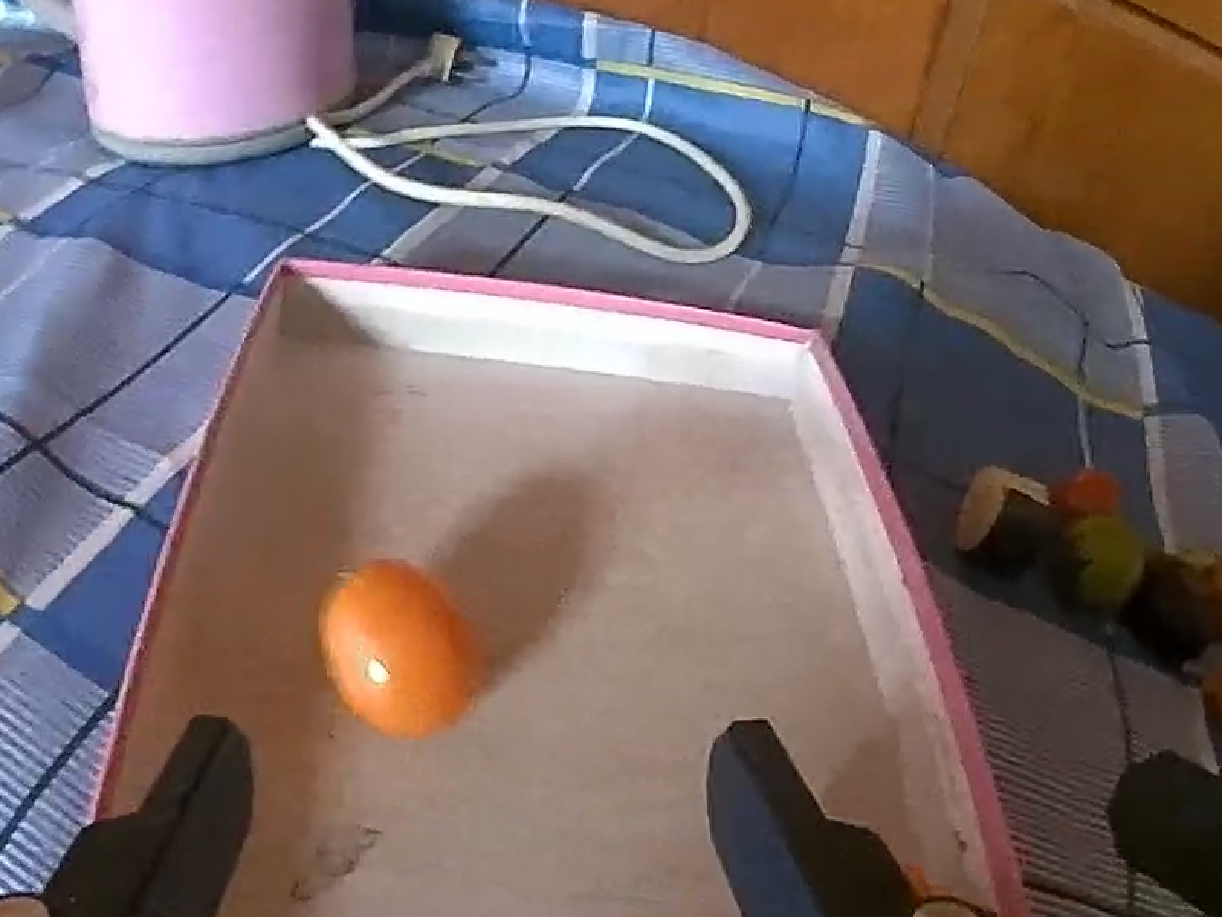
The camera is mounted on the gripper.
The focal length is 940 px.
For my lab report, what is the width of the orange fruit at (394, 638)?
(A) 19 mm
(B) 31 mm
B
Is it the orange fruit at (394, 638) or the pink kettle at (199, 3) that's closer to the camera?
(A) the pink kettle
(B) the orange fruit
B
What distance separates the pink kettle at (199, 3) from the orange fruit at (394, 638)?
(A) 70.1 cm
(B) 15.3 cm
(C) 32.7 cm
C
